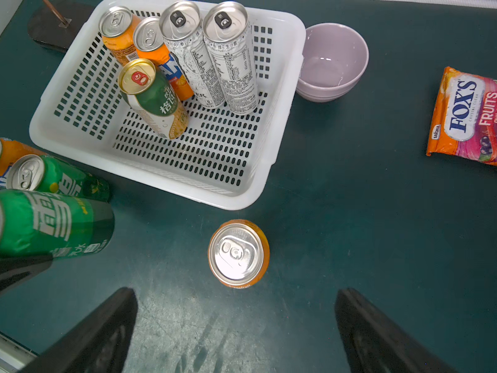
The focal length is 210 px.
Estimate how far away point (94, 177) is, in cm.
34.5
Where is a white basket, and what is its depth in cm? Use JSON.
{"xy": [212, 166], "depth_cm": 36.2}
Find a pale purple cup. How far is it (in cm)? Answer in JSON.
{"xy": [336, 49], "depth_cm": 34.7}
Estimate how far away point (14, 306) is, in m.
0.35
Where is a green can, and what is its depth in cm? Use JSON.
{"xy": [6, 223], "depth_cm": 16.8}
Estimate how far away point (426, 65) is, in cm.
36.0
